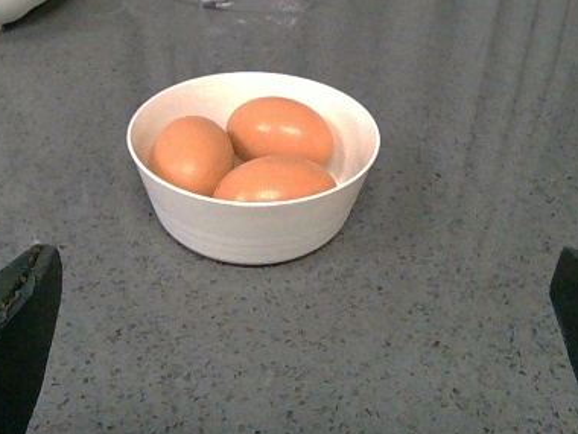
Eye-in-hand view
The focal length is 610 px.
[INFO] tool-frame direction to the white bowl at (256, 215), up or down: Down.
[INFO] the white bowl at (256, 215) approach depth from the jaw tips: 11.6 centimeters.
